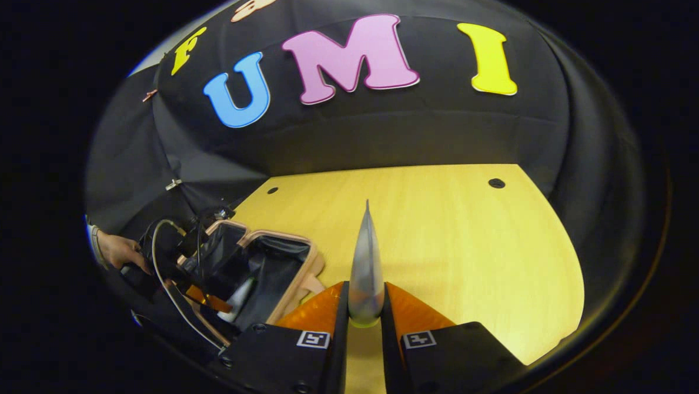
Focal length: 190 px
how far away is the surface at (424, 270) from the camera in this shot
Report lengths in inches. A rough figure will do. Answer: 12
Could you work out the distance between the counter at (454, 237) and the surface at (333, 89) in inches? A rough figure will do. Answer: 22
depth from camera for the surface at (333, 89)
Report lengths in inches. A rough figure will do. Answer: 19
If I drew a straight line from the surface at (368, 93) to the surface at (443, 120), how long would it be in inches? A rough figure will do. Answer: 10
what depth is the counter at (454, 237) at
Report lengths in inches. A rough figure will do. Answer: 14
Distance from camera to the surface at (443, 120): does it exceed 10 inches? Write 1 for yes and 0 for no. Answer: 1
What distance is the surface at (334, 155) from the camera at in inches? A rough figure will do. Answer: 28
